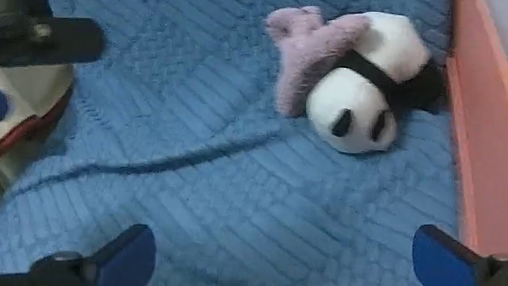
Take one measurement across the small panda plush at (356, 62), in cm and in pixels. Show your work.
Physical span: about 9.0 cm
Edges: (351, 15), (366, 152)
Span in the image = sqrt((366 - 351)^2 + (152 - 15)^2) = 138 px
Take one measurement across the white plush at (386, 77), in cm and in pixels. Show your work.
Physical span: about 9.4 cm
Edges: (336, 148), (418, 35)
Span in the image = sqrt((418 - 336)^2 + (148 - 35)^2) = 140 px
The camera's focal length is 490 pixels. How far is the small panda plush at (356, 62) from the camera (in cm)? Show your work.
Depth = focal length * physical span / span in the image = 490 * 9.0 / 138 = 32.0 cm
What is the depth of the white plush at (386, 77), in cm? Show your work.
Depth = focal length * physical span / span in the image = 490 * 9.4 / 140 = 32.9 cm
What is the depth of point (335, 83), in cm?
31.2
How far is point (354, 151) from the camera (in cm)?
32.8
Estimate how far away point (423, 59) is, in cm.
31.8
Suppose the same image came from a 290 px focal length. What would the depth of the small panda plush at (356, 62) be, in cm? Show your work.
Depth = focal length * physical span / span in the image = 290 * 9.0 / 138 = 18.9 cm
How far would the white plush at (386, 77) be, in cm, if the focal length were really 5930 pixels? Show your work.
Depth = focal length * physical span / span in the image = 5930 * 9.4 / 140 = 398.2 cm
